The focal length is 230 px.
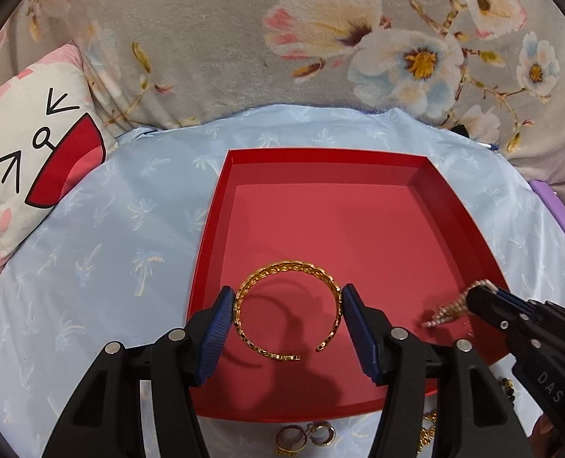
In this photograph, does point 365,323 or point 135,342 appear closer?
point 365,323

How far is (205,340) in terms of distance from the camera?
0.076 m

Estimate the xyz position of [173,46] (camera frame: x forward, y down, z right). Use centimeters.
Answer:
(26.1, -29.8, -18.0)

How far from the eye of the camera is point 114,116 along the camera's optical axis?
14.30 inches

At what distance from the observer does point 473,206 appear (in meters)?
0.249

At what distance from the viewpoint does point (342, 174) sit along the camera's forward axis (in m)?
0.264

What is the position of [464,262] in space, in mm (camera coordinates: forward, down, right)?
(181, 34, 183)

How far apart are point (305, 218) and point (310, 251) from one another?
0.041m

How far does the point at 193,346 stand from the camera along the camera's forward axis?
7.3 cm

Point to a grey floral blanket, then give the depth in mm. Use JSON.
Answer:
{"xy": [210, 58], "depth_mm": 292}

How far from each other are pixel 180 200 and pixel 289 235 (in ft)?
0.442

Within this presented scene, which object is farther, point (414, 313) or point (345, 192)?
point (345, 192)

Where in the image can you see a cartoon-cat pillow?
(32,160)

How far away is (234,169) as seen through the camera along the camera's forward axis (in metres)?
0.253

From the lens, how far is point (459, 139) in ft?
1.112

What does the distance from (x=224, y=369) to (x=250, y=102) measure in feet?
1.323

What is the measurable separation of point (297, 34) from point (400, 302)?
377 mm

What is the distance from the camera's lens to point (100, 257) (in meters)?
0.201

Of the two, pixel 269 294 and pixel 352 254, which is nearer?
pixel 269 294
